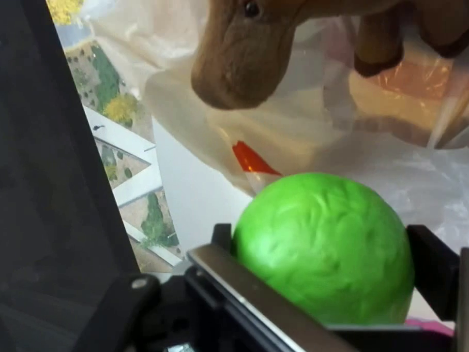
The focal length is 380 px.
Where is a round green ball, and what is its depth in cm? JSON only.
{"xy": [326, 248], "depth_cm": 12.3}
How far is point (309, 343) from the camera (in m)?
0.077
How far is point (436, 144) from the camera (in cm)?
25.8
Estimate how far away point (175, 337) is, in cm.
11.2
